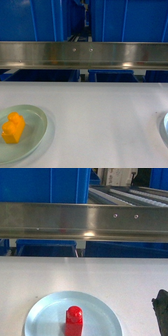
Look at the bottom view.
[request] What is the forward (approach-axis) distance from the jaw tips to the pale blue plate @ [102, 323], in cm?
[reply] Roughly 18.4 centimeters
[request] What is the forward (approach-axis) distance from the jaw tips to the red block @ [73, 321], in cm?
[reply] Roughly 15.8 centimeters
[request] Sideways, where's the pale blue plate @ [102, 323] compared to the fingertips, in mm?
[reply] Right by 79 millimeters
